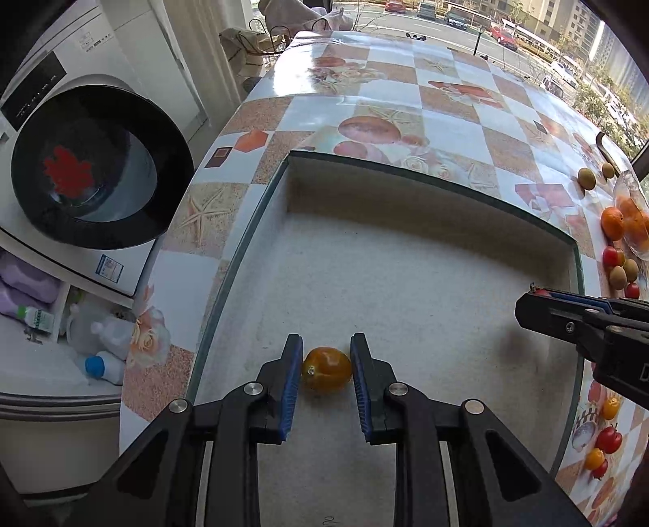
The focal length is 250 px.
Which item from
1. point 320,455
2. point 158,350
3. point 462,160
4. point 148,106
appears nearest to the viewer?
point 320,455

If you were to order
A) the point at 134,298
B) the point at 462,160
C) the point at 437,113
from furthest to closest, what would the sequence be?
1. the point at 134,298
2. the point at 437,113
3. the point at 462,160

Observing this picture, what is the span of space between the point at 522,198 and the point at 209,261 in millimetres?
254

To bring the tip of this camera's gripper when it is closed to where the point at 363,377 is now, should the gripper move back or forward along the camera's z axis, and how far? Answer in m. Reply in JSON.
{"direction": "back", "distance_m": 0.042}

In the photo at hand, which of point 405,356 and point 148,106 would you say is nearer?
point 405,356

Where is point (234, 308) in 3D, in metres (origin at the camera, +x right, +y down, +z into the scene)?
(-0.047, 0.016, 0.120)

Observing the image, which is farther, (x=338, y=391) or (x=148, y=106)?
(x=148, y=106)

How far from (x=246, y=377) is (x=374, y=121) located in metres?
0.225

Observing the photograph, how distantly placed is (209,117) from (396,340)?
1.186 m

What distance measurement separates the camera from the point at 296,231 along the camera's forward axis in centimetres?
15.5

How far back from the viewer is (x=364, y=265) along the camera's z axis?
0.474 ft

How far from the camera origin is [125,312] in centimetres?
69.9

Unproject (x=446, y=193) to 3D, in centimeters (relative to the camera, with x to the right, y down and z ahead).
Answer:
(7.1, -5.0, 13.2)

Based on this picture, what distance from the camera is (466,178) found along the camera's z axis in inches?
6.54

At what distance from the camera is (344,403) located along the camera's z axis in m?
0.120

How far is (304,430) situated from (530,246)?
0.188 meters

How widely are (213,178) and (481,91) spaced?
1.121 feet

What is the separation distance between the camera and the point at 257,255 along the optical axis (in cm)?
13.1

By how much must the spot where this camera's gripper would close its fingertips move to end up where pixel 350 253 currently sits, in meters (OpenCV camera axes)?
(0.014, -0.049, 0.017)

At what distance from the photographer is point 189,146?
3.155 ft

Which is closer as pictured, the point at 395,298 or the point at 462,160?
the point at 395,298

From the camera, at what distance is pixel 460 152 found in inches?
6.91

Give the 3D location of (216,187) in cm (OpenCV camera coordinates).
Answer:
(-8.8, -7.1, 17.7)

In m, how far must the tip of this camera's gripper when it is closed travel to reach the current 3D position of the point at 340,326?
0.012

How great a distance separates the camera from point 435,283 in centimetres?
13.8

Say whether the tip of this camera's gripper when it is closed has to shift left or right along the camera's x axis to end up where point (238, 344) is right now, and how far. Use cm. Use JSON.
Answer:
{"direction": "left", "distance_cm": 4.9}

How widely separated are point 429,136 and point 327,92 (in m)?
0.119
